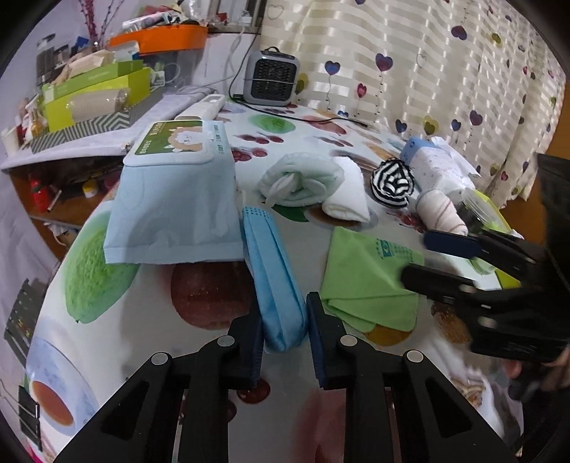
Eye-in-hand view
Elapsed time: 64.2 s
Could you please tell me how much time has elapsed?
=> The elapsed time is 64.2 s.
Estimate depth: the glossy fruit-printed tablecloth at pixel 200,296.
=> around 135 millimetres
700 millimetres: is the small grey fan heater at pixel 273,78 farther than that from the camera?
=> no
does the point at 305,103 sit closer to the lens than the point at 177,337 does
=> no
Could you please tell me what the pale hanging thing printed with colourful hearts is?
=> A curtain.
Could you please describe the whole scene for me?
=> A black robotic gripper reaches over a table covered with a glossy fruit-printed cloth, where a blue cloth, a green cloth, rolled-up fabric items and a light blue packet are laid out. Another black device is visible at the right, being held by a hand. Behind the table are a curtain patterned with hearts, a small grey appliance and a cluttered side surface with boxes.
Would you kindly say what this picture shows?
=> It shows a black gripper above a table with several pieces of cloth and a light blue packet on it, in a room with a patterned curtain.
